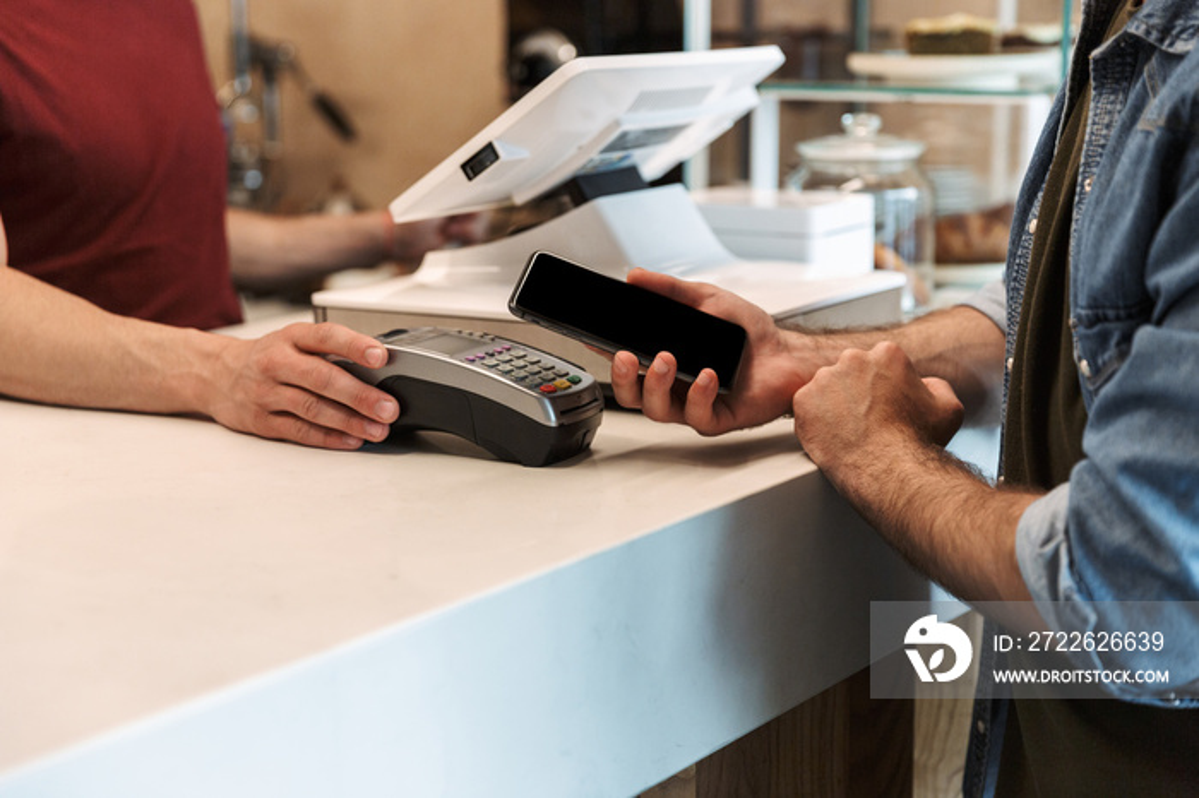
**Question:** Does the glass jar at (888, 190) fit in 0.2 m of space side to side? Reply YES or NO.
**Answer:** YES

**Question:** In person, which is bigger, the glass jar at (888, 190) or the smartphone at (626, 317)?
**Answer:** glass jar

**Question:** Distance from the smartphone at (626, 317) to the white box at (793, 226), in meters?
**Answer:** 0.33

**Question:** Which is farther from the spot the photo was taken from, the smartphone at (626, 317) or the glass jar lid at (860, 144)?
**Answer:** glass jar lid

